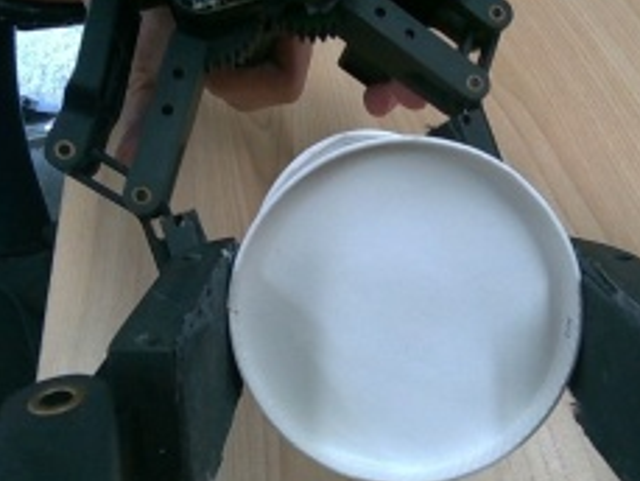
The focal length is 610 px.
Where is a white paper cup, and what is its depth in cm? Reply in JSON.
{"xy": [406, 297], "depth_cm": 9.1}
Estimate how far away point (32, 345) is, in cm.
33.1
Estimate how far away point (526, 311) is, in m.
0.09
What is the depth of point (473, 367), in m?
0.09
